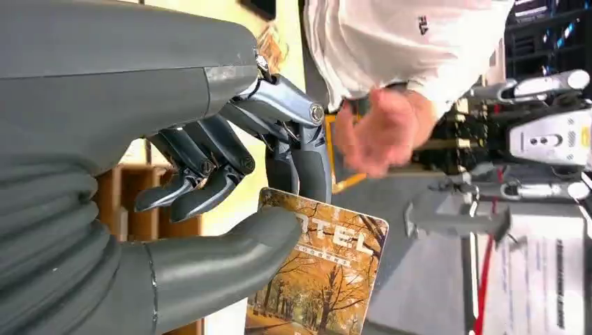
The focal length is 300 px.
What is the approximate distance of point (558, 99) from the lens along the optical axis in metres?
1.79

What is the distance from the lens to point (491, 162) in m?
2.17

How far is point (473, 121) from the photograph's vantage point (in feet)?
7.32
